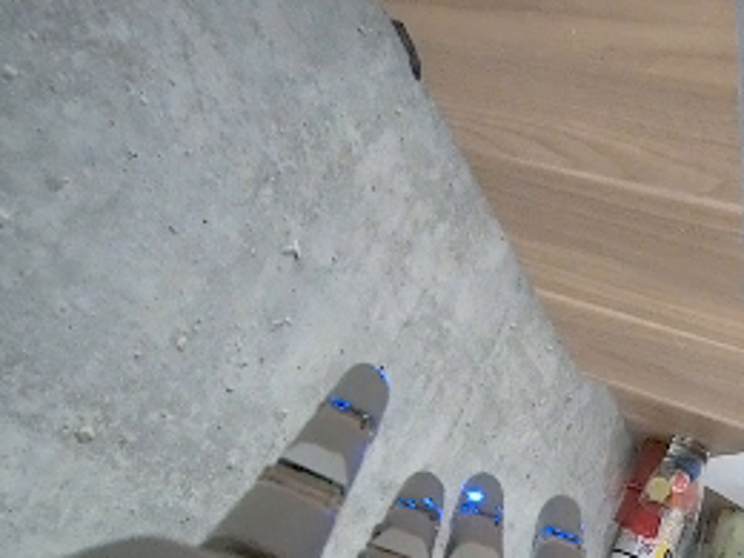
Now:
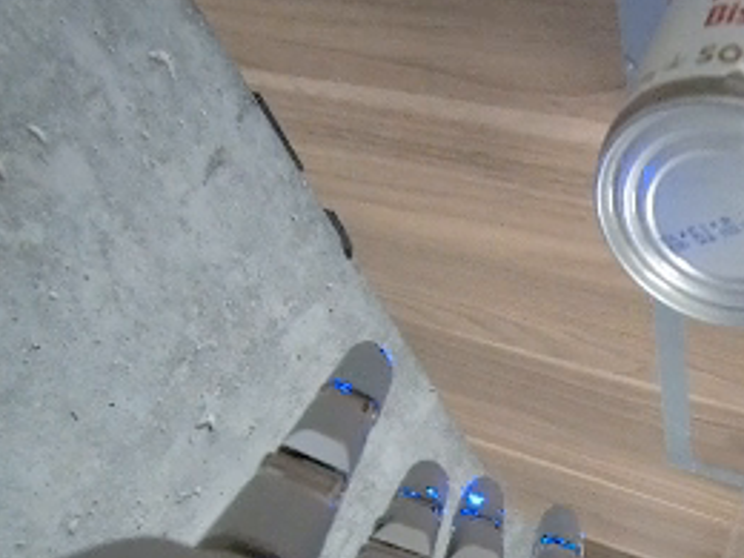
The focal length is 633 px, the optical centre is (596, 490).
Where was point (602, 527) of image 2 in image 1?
[672, 386]
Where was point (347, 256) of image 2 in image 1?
[416, 76]
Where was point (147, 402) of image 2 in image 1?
[236, 222]
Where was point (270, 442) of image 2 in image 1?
[351, 276]
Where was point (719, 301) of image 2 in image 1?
out of view
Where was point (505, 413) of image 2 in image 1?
[575, 257]
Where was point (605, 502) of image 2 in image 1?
[676, 355]
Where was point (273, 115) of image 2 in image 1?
out of view
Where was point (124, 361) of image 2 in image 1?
[213, 177]
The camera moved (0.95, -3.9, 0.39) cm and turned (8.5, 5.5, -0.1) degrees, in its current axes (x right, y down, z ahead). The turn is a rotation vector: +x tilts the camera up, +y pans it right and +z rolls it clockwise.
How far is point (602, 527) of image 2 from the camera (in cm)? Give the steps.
Same point in image 1: (672, 386)
Lens distortion: small, but non-square pixels can throw off triangulation
Depth by eye ≈ 69.5 cm
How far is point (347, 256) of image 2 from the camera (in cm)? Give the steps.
Same point in image 1: (416, 76)
Lens distortion: small, but non-square pixels can throw off triangulation
Depth by eye ≈ 41.7 cm
